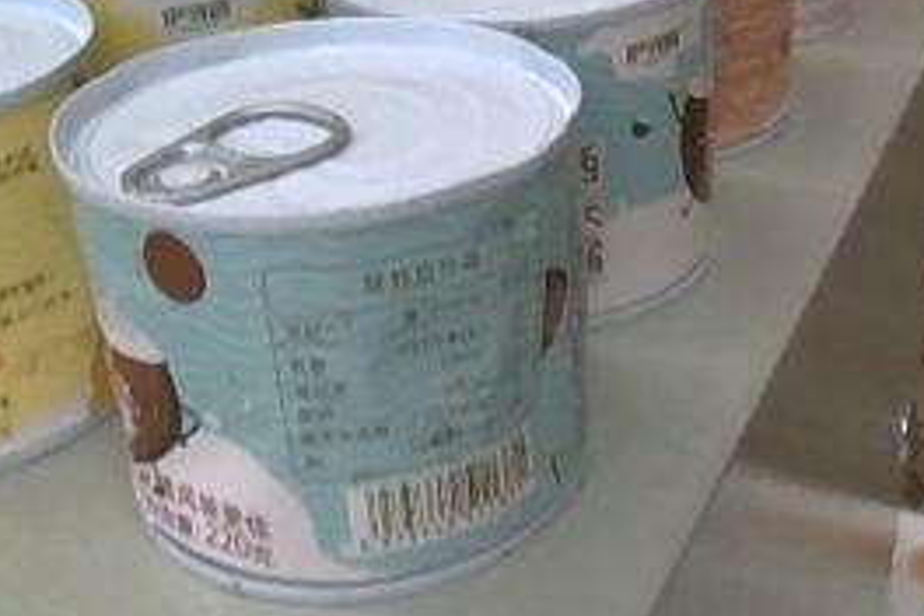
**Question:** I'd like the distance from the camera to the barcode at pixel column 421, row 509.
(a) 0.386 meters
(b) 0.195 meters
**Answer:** (b)

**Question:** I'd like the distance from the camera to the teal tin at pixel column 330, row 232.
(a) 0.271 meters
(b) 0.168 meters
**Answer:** (b)

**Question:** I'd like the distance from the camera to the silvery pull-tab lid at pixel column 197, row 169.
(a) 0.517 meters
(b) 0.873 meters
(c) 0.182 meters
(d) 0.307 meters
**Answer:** (c)

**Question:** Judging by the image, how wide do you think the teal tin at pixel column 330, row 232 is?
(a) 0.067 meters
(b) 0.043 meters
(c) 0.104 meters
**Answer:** (a)

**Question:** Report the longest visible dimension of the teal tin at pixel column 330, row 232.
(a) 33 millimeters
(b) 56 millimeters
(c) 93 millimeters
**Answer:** (c)

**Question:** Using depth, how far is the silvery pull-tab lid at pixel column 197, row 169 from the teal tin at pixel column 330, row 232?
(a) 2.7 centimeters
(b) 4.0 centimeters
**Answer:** (a)

